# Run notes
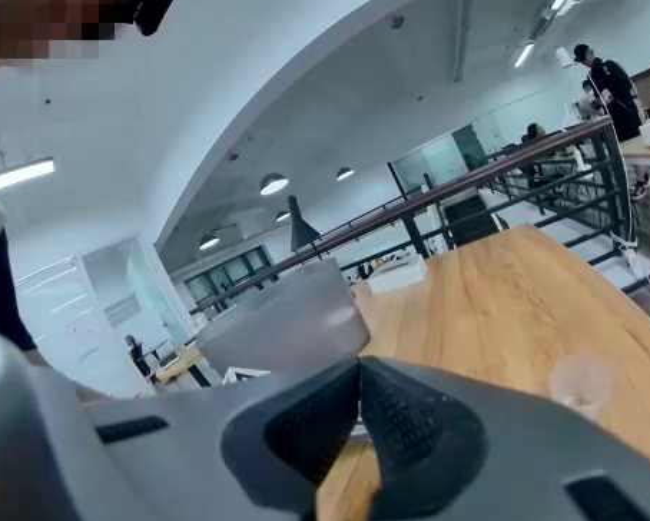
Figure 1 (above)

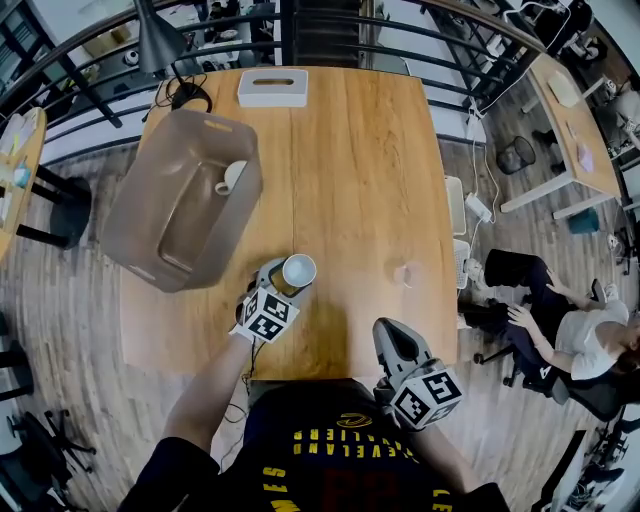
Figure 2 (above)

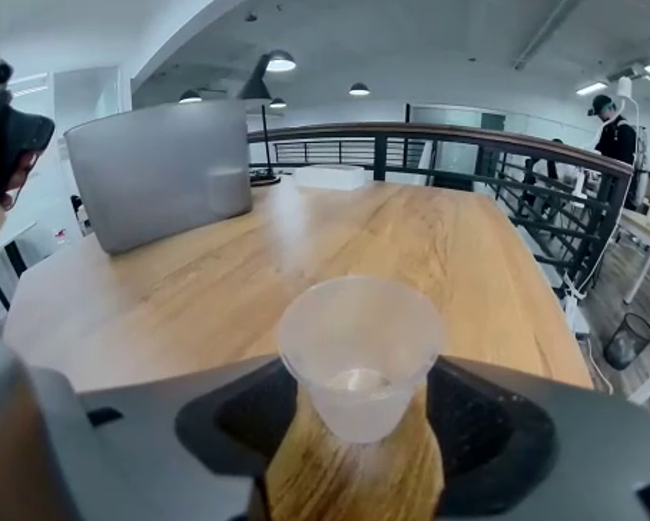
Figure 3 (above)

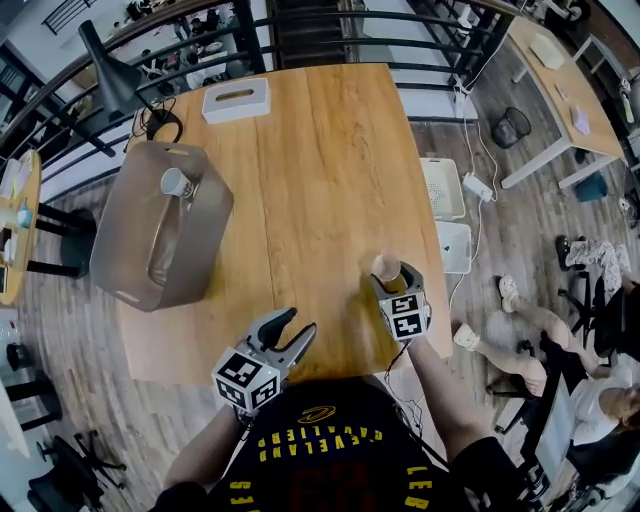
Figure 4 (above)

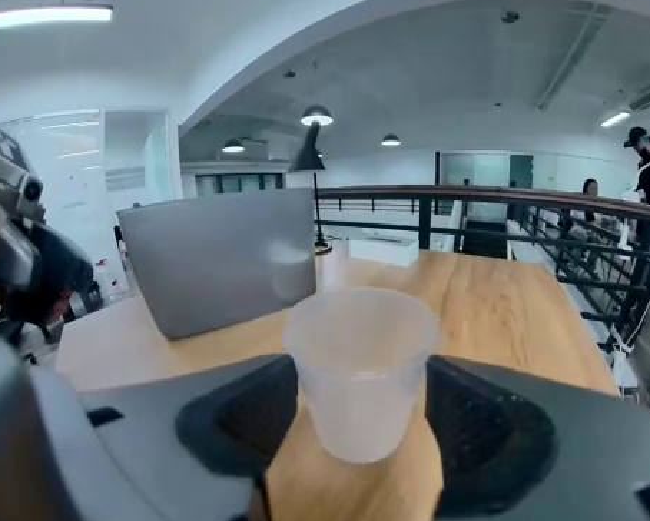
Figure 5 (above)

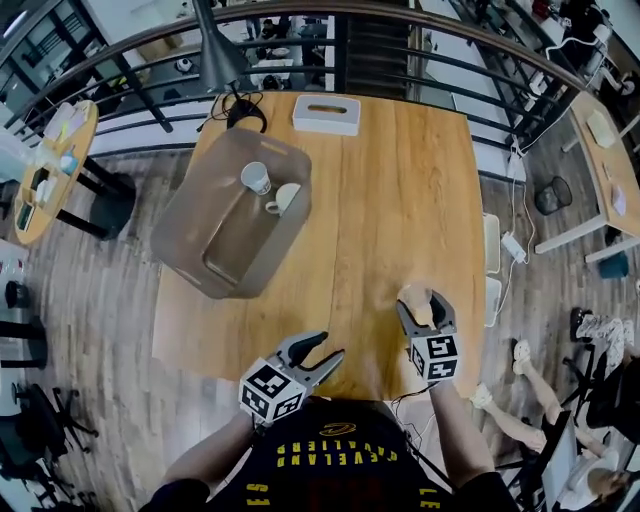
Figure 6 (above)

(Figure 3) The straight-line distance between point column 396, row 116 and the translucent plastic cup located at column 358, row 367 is 6.76 meters.
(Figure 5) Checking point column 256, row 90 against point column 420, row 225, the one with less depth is point column 420, row 225.
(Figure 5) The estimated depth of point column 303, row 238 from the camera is 0.41 meters.
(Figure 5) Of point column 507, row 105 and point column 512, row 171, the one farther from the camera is point column 512, row 171.
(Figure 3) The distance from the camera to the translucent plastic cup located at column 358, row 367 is 0.11 meters.
